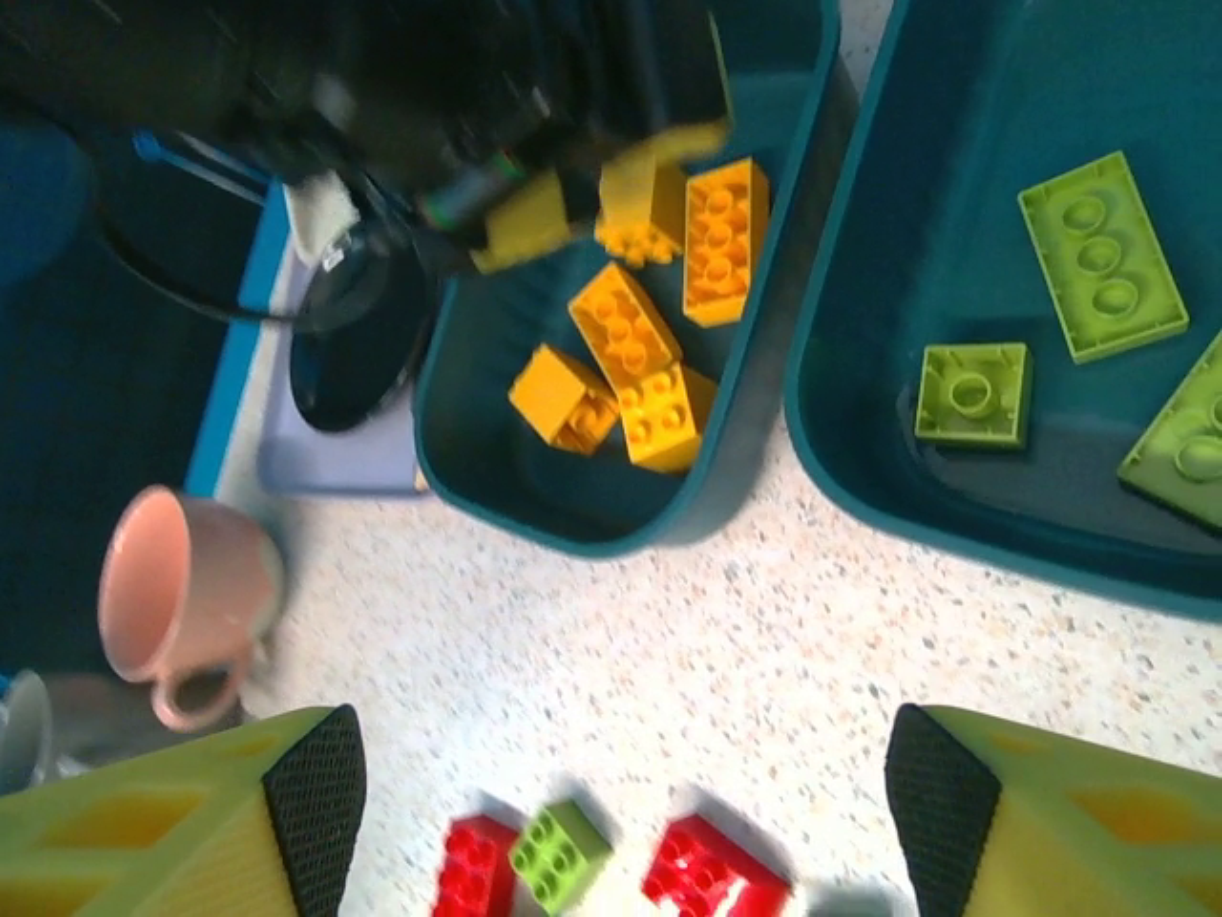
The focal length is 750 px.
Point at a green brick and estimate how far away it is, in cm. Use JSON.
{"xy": [1110, 277], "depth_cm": 24.0}
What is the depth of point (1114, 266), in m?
0.24
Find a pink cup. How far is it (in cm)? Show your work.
Location: (193, 572)
Endpoints: (145, 680), (226, 507)
Span in pixels = sqrt((226 - 145)**2 + (680 - 507)**2) = 191 px
Actual span ~ 11.1 cm
Distance = focal length * actual span / span in pixels = 750 * 11.1 / 191 = 43.6 cm
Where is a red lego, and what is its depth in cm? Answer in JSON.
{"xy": [701, 874], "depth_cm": 27.7}
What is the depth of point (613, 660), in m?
0.34
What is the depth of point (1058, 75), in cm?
27.1
